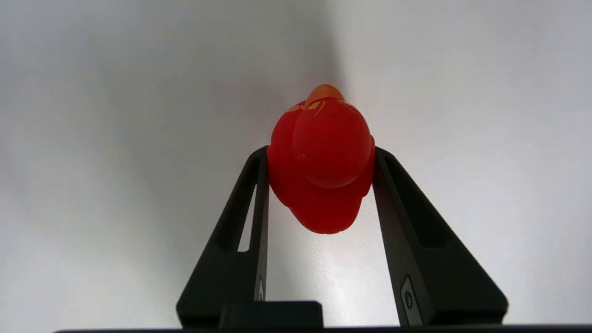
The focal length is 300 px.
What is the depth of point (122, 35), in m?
0.133
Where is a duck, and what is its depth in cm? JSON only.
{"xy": [324, 157], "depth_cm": 11.0}
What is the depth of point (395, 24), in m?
0.150
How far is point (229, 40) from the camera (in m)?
0.140
